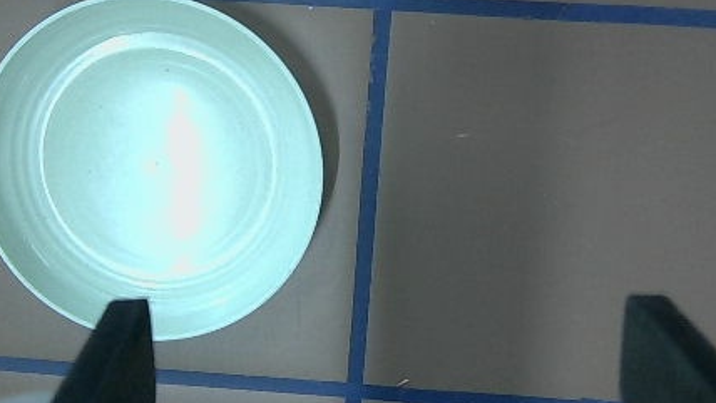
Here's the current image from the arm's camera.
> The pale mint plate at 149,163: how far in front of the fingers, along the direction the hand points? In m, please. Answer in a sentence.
The gripper's remaining advance to be level with the pale mint plate at 149,163 is 0.29 m.
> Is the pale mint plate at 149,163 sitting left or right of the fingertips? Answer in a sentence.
Aligning the TCP with the pale mint plate at 149,163 requires a shift to the left.
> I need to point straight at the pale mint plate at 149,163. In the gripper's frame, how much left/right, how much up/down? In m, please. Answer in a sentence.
The in-plane displacement from the gripper axis to the pale mint plate at 149,163 amounts to 0.12 m to the left and 0.04 m down.
